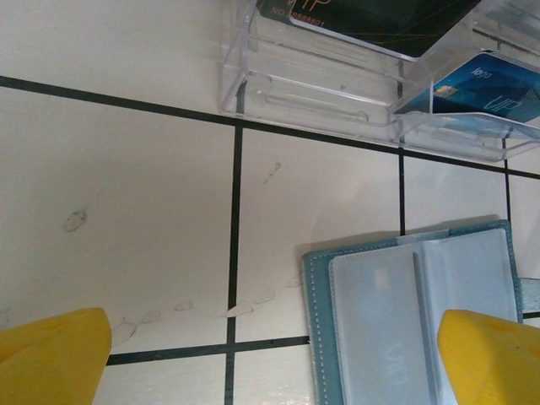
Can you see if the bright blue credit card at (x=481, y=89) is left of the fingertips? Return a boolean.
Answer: False
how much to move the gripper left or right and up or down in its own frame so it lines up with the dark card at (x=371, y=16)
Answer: Right: 4.1 centimetres, then up: 8.1 centimetres.
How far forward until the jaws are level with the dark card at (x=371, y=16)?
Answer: 9.1 centimetres.
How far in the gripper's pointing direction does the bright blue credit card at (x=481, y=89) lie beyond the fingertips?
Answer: 10.8 centimetres.
